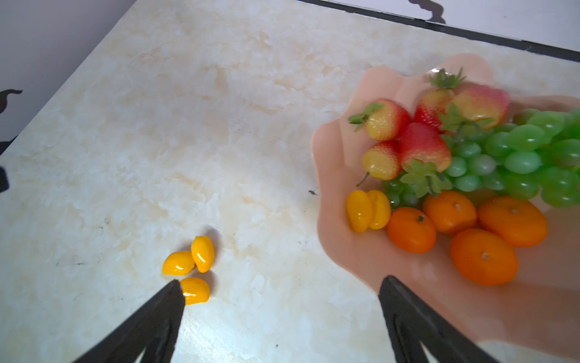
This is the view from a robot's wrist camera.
If the image were rotated 180 degrees in its own plane, which side of the strawberry at (385, 117) would the small yellow tomato at (178, 265) be on, left or right?
Right.
If the robot visits the yellow-orange tomato at (202, 246) first and then the strawberry at (385, 117), which way does it travel between them, right or left?
Right.
Suppose the yellow-orange tomato at (202, 246) gets bumped leftward in the photo. Does that move it toward the centre?
No.
If you stood in front of the camera looking at it, would the fruit bowl at (486, 313) be on your left?
Yes.
If you stood behind the camera looking the way it points, which hand would be on the side of the small yellow tomato at (178, 265): left or right?
Left.
If the photo were rotated 90 degrees clockwise, which would be further left: the strawberry at (385, 117) or the small yellow tomato at (178, 265)?
The small yellow tomato.
